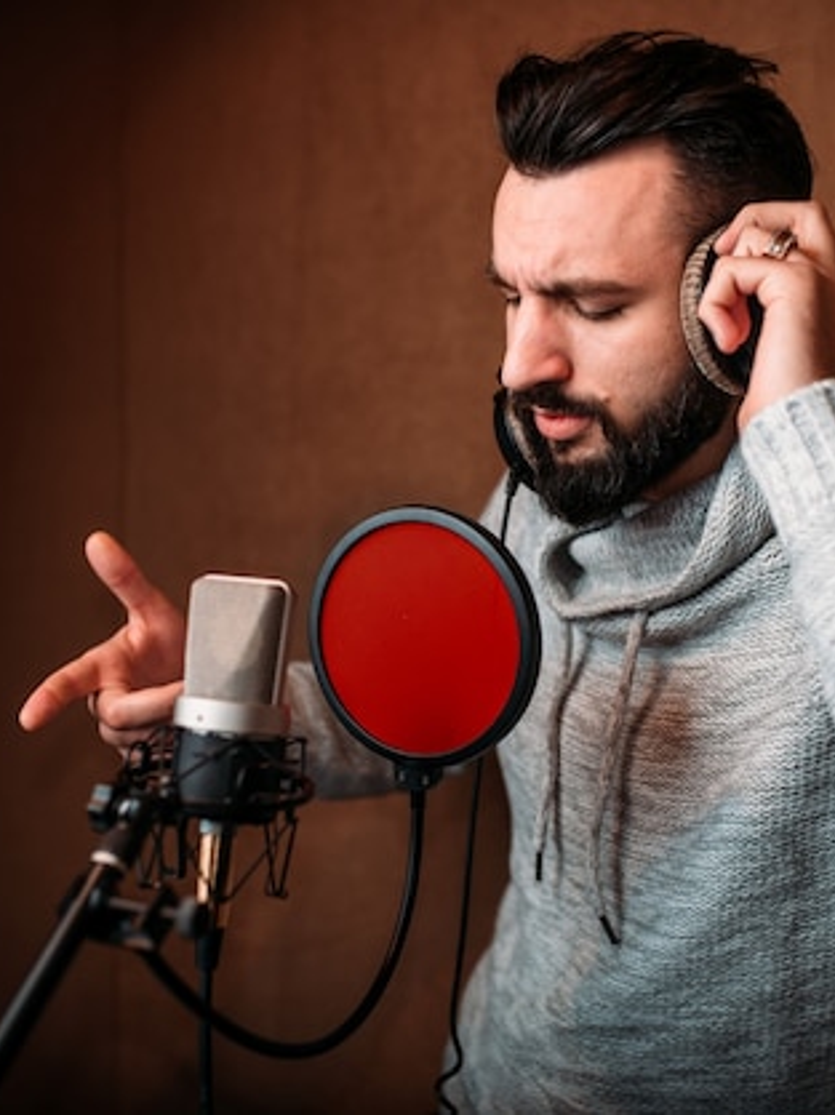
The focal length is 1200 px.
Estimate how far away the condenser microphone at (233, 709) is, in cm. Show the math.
Edge pixels: (218, 575), (216, 910)
Physical size parallel to the image plane ~ 24.0 cm
Apparent size = sqrt((218 - 216)**2 + (910 - 575)**2) = 335 px
Distance = focal length * physical size / apparent size = 1200 * 24.0 / 335 = 86.0 cm
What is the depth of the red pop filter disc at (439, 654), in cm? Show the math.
Edge pixels: (420, 506), (420, 769)
Physical size parallel to the image plane ~ 20.9 cm
Apparent size = 769 - 506 = 263 px
Distance = focal length * physical size / apparent size = 1200 * 20.9 / 263 = 95.4 cm
